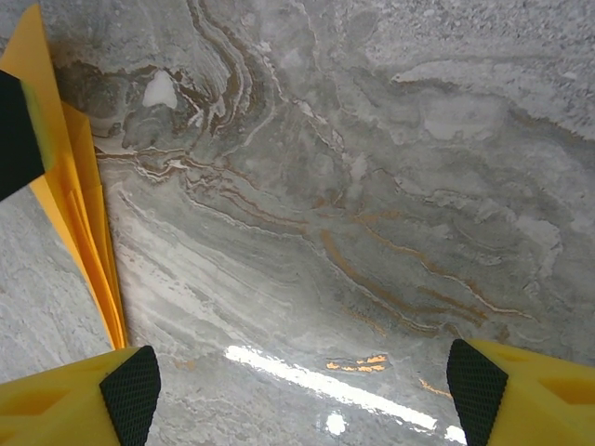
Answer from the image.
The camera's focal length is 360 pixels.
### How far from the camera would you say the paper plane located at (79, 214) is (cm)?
18.2 cm.

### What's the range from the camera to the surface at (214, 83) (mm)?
159 mm.

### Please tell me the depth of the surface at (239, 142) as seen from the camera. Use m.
0.153 m.

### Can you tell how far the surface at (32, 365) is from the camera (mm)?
209 mm.

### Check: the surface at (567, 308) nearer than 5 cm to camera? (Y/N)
N.

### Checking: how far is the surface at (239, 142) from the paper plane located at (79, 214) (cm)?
9.5 cm.

